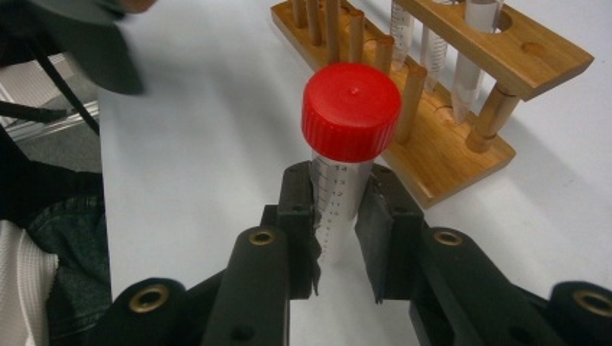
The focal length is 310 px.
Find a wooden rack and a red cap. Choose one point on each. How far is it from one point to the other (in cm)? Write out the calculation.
Wooden rack: pixel (442, 154), depth ≈ 19.9 cm
Red cap: pixel (351, 104), depth ≈ 5.3 cm
Difference across the image ≈ 8.0 cm
Depth difference = 19.9 − 5.3 = 14.6 cm
Straight-line distance = √(difference across the image² + depth difference²) = √(8.0² + 14.6²) = 16.6 cm
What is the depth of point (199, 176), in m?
0.224
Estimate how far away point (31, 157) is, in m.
1.130
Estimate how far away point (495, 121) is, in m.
0.174
